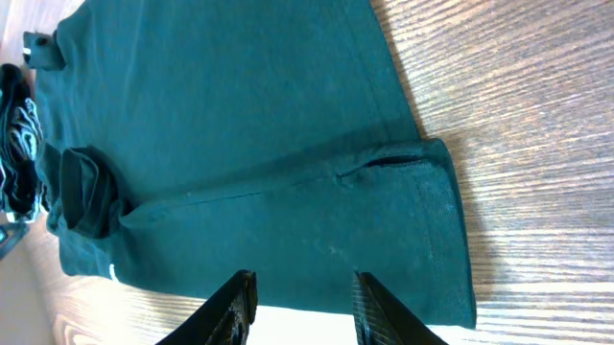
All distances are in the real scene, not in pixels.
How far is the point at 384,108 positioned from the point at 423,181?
0.042 metres

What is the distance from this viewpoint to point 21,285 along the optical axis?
79.4 centimetres

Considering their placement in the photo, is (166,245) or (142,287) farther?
(142,287)

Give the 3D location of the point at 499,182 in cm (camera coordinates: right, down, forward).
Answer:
(8.6, 0.5, 13.6)

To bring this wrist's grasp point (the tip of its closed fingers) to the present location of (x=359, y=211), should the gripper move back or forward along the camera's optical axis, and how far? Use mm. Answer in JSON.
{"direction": "forward", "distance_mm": 84}

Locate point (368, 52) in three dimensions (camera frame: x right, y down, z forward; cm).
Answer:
(3.3, -6.1, 15.9)

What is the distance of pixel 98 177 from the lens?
369 mm

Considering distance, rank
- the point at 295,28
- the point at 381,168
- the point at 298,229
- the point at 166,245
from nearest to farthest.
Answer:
the point at 381,168 → the point at 295,28 → the point at 298,229 → the point at 166,245

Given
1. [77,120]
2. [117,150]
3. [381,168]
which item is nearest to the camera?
[381,168]

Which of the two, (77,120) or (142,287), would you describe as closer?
(142,287)

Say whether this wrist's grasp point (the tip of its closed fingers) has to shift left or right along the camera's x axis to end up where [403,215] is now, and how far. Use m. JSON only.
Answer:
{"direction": "right", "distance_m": 0.052}

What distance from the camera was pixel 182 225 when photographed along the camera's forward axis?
0.301 meters

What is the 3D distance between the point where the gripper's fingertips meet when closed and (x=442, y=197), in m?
0.089

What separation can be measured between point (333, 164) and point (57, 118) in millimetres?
487

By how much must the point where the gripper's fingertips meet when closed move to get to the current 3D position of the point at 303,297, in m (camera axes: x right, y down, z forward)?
(0.000, 0.053, 0.122)

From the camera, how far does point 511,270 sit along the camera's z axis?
0.455 ft

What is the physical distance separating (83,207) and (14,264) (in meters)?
0.658

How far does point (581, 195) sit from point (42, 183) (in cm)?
70.0

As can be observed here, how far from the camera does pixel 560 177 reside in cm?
12.2

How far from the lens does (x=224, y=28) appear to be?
220 mm

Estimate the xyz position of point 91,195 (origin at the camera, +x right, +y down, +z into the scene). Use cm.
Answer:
(-25.6, 3.0, 37.1)

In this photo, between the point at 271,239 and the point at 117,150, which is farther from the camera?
the point at 117,150

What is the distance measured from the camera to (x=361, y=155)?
0.169 metres

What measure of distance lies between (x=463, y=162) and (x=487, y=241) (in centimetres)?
3.8

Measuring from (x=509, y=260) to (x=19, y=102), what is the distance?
0.696 metres

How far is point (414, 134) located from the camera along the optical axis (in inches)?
6.01

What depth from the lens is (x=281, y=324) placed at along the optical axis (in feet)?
0.790
